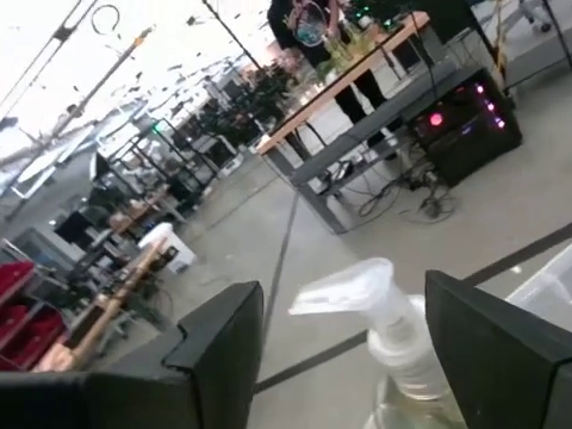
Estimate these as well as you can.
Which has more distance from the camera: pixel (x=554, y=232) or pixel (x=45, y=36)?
pixel (x=45, y=36)
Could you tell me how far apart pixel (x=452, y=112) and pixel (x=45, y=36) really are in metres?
3.90 m
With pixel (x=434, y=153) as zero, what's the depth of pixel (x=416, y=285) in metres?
-0.34 m
